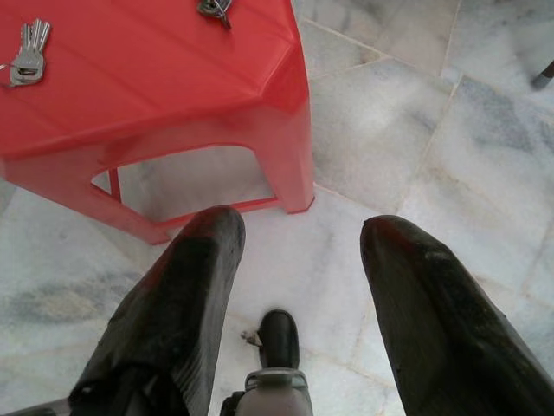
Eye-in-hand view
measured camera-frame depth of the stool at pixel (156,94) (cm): 24
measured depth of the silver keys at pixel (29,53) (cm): 24
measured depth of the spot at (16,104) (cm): 24
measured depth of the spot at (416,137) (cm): 69
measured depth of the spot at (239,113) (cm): 24
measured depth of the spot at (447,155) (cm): 68
